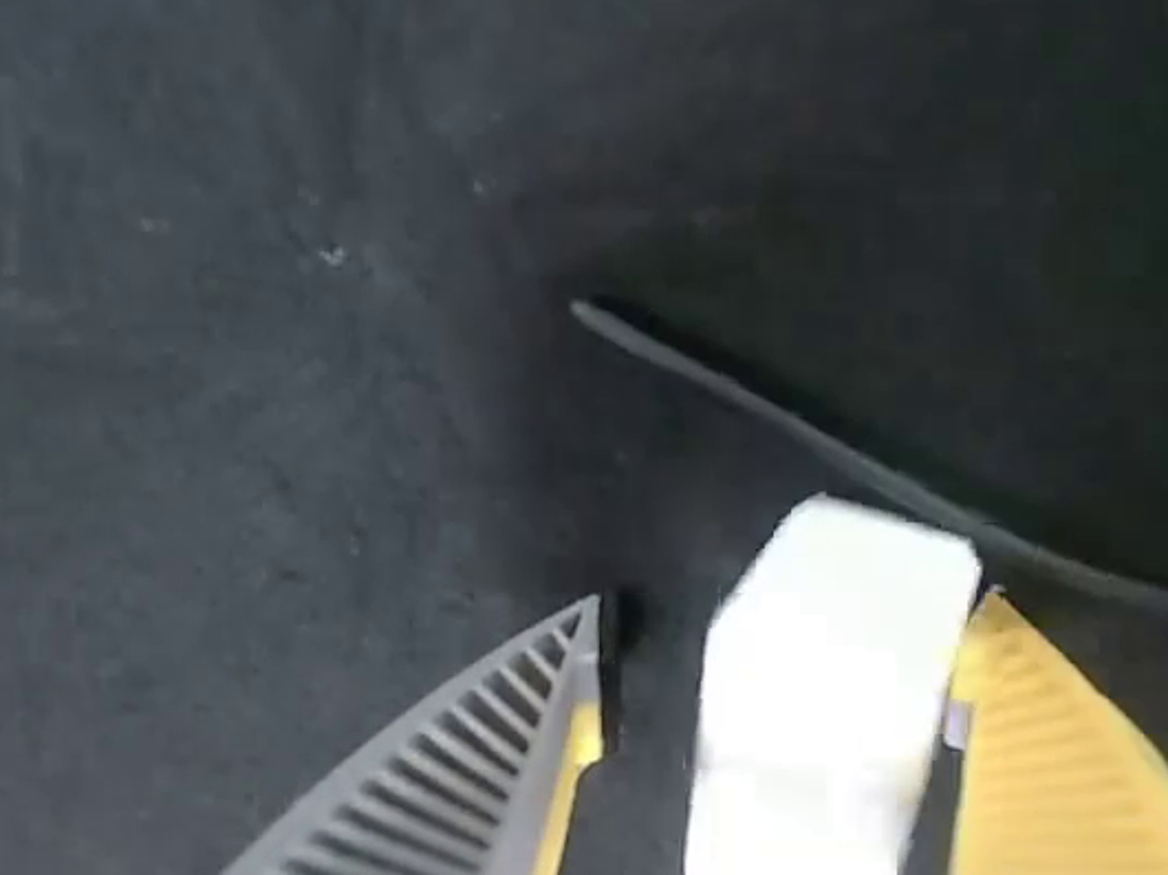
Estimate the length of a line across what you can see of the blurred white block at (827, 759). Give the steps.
Actual size: about 2.2 cm
Edges: (699, 727), (925, 785)
Size in pixels = sqrt((925 - 699)^2 + (785 - 727)^2) = 233 px
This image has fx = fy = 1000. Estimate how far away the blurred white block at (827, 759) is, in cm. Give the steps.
Distance = focal length * actual size / size in pixels = 1000 * 2.2 / 233 = 9.4 cm
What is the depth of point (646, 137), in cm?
10.0
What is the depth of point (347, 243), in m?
0.105
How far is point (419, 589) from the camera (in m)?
0.120
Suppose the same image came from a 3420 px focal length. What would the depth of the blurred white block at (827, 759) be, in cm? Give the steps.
Distance = focal length * actual size / size in pixels = 3420 * 2.2 / 233 = 32.3 cm
